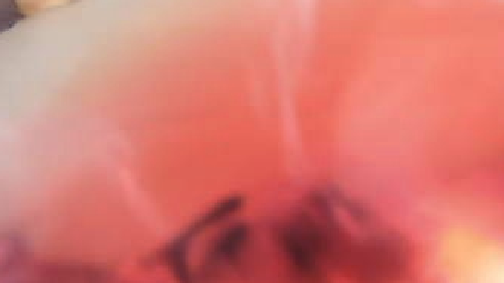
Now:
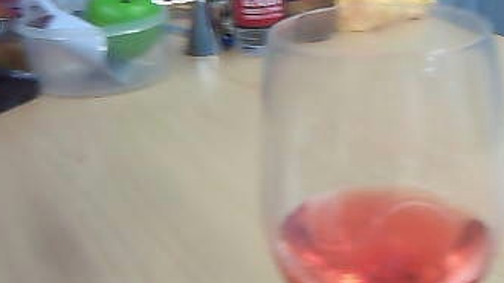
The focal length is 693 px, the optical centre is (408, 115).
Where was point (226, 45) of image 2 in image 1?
out of view
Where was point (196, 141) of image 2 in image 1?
out of view
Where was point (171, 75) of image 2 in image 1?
out of view
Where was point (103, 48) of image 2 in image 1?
out of view
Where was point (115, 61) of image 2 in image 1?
out of view
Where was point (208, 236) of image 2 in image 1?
out of view
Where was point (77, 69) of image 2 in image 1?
out of view
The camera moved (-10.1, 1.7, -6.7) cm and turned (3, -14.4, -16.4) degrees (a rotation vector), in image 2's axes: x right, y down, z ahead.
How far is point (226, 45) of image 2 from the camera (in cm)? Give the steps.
In image 1: out of view, so can't triangulate
Estimated depth ≈ 94.9 cm
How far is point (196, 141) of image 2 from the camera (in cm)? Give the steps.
In image 1: out of view, so can't triangulate
Estimated depth ≈ 66.1 cm
